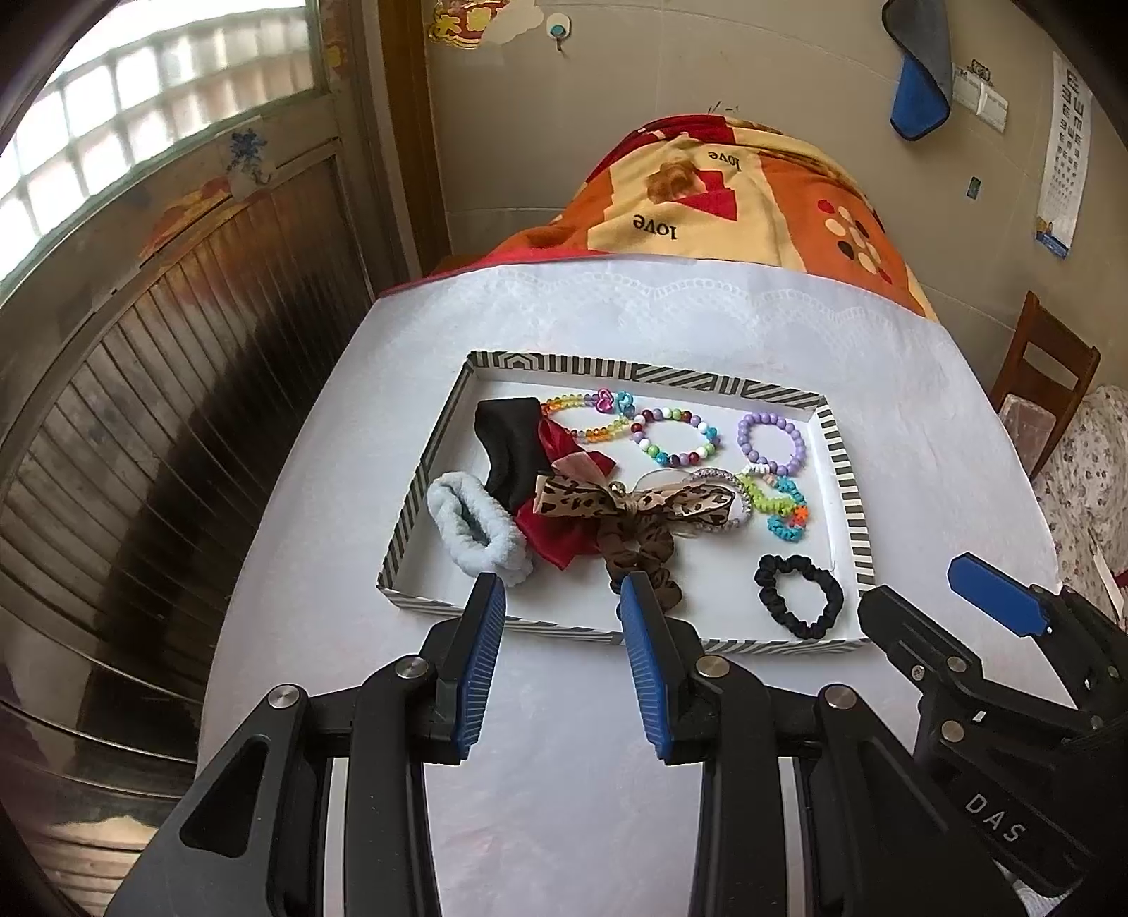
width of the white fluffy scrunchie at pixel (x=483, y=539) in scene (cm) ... 4.3
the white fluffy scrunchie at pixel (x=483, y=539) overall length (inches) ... 3.4
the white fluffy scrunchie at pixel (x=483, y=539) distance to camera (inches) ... 10.4
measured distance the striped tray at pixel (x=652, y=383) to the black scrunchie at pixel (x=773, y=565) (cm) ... 18.8
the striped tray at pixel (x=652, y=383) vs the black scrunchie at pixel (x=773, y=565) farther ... striped tray
